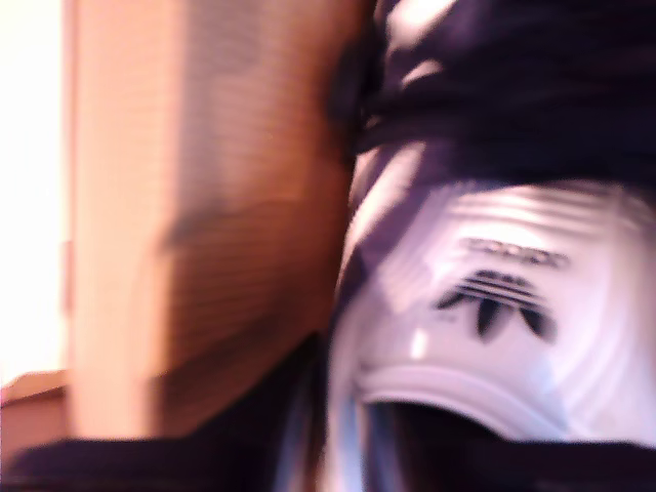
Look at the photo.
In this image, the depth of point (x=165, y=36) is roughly 0.107 m.
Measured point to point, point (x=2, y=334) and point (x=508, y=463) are 0.313 m apart.
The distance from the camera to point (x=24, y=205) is 0.269 m.
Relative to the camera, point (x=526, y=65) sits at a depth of 0.101 m.
